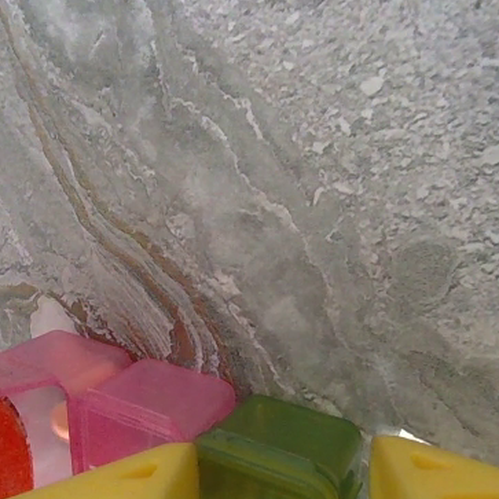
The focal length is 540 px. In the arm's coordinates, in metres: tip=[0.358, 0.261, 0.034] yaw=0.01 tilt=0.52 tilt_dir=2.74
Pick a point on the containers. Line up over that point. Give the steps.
Containers: at (237, 454)
Going straight down, the gripper lands at: (285, 465)
Error right in the image ~ -0.008 m
Error up in the image ~ 0.001 m
Image right, in the arm's axes = (cos(yaw), sin(yaw)) = (cos(0.01), sin(0.01)) = (1.000, 0.010)
Image up, in the arm's axes = (-sin(yaw), cos(yaw)) = (-0.010, 1.000)
Move = error right * image right + error up * image up = -0.008 * (1.000, 0.010) + 0.001 * (-0.010, 1.000) = (-0.008, 0.001) m
New position = tip + move = (0.358, 0.261) + (-0.008, 0.001) = (0.350, 0.262) m
Length of the move = sqrt((-0.008)**2 + 0.001**2) = 0.008 m
Already lined up (within 0.02 m)? 0.008 < 0.02, so yes
